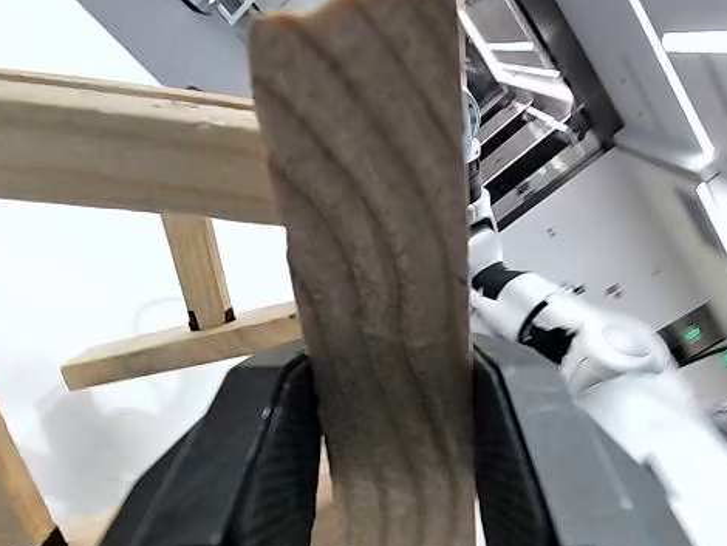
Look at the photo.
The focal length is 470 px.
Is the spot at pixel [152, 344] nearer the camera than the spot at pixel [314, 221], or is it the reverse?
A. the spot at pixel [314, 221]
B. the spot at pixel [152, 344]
A.
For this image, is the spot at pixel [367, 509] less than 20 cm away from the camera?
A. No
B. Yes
B.
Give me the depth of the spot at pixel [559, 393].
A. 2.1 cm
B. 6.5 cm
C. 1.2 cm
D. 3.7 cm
B.
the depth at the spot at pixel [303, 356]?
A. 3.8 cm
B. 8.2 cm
B.
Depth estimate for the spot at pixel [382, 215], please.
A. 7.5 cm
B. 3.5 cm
A.
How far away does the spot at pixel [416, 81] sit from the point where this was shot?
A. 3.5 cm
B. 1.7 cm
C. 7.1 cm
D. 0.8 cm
C.
